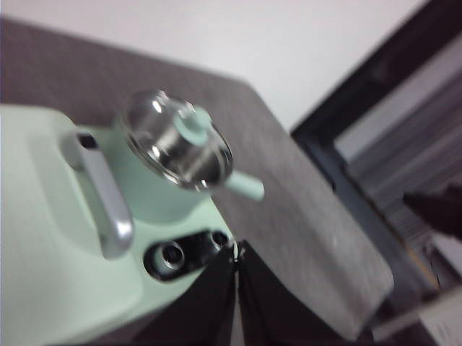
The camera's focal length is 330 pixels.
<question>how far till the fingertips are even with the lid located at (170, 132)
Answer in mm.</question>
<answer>approx. 298 mm</answer>
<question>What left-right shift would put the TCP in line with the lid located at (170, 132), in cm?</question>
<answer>left by 8.4 cm</answer>
